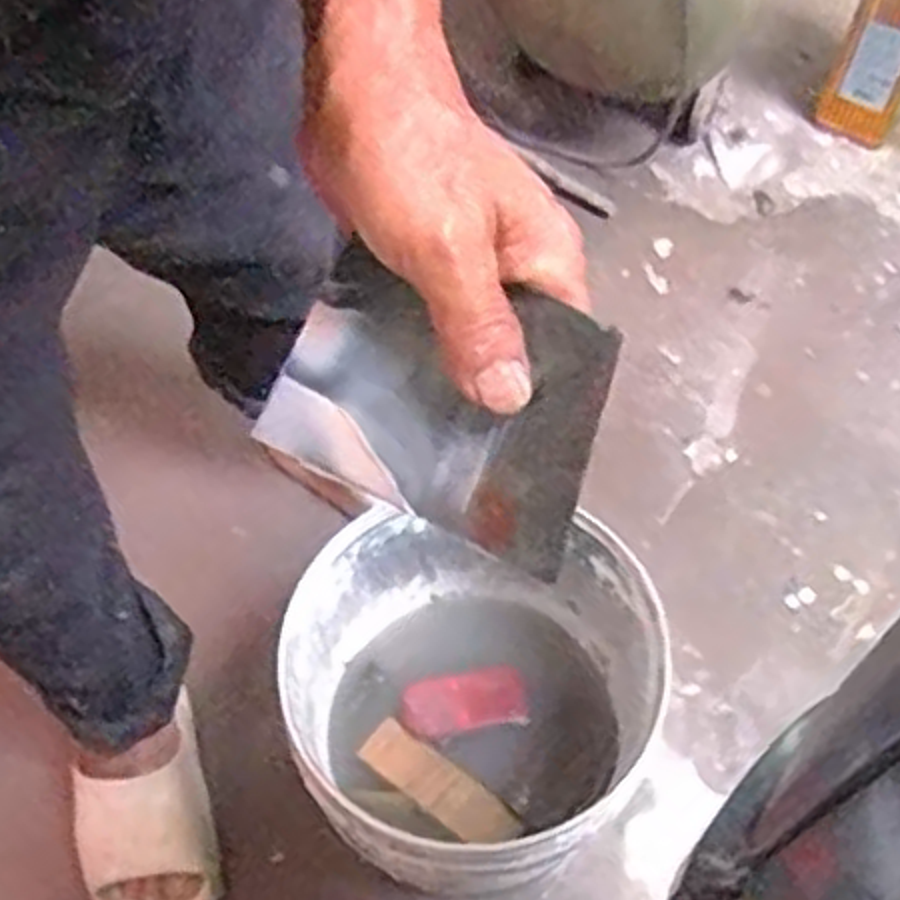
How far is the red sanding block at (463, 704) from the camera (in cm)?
103.1
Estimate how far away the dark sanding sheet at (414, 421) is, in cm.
38.9
